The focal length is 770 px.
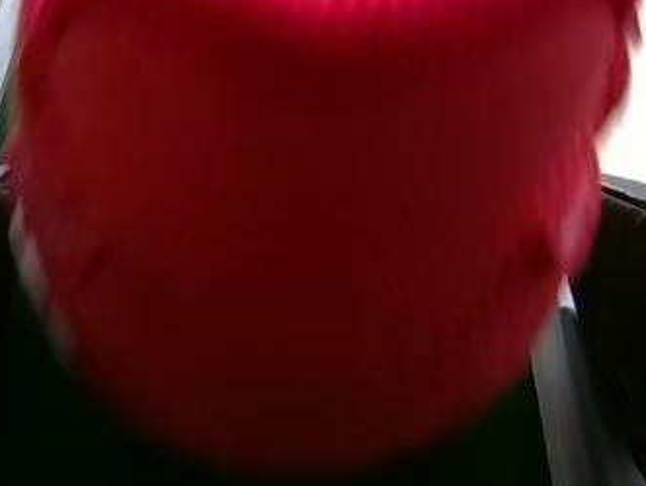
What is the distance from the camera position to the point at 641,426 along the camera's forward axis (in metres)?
0.082

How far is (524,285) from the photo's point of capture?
0.234 feet

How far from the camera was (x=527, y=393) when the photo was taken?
90 mm

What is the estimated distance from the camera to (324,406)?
0.070 metres

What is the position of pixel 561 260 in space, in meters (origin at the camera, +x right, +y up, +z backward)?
(0.022, -0.001, -0.075)

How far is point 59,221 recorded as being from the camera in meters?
0.066

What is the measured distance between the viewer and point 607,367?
0.290ft

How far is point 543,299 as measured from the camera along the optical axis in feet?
0.252

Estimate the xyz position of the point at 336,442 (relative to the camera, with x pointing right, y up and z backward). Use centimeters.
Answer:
(0.1, -1.8, -7.4)

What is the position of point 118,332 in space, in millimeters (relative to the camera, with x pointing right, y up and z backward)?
(-18, -8, -69)

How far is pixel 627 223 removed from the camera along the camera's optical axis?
0.083 metres

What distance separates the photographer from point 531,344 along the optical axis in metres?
0.082

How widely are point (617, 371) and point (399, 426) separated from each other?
26mm
